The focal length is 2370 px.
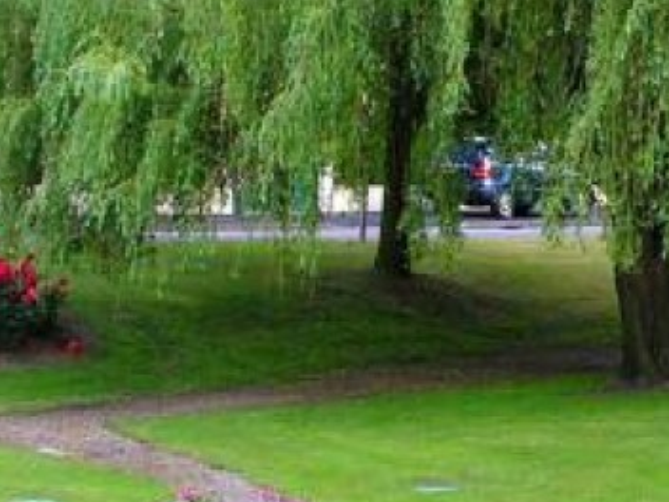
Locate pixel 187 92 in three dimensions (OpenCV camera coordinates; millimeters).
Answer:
(-1265, -1383, 21237)

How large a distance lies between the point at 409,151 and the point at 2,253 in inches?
157

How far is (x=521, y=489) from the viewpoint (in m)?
16.5

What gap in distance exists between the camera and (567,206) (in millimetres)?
19961

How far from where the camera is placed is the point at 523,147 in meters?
20.7

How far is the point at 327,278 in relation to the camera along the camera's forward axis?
2841cm

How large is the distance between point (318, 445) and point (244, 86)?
3.24 meters

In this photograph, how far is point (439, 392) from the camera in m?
23.1

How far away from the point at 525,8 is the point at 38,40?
4.96 meters

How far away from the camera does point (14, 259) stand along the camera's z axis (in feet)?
76.0

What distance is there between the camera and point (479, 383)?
23.9 metres

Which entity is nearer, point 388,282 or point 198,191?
point 198,191

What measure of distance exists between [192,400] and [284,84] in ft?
13.2

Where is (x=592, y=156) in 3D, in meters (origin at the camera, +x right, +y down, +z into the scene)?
(2.10, -0.77, 19.32)

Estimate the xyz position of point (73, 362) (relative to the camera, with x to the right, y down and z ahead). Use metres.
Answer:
(-2.55, 1.11, 23.94)

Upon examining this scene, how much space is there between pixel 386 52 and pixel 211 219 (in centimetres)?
303

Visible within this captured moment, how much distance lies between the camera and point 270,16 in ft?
67.1

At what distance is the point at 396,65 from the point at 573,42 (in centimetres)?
181

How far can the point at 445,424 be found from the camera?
2035 cm
